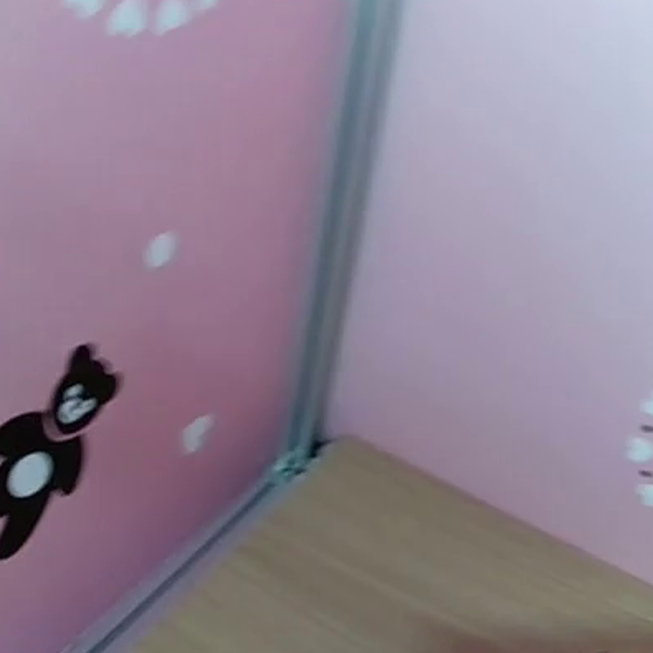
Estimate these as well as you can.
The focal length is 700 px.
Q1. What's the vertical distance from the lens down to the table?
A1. It's 0.454 meters up.

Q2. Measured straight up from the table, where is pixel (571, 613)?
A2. It's 0.000 meters up.

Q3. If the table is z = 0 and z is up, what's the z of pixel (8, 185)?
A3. Its height is 0.330 meters.

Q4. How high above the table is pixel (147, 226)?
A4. It's 0.276 meters up.

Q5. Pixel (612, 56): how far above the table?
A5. Its height is 0.416 meters.

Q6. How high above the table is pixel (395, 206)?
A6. It's 0.242 meters up.

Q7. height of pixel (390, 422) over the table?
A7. It's 0.032 meters up.

